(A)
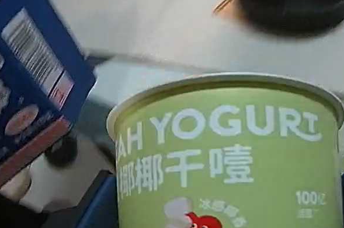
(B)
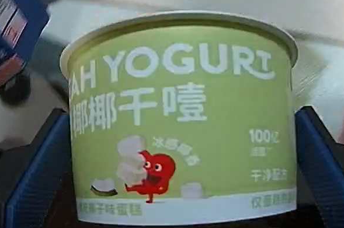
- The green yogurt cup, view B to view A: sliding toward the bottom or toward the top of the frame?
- toward the bottom
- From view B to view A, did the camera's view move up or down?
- up
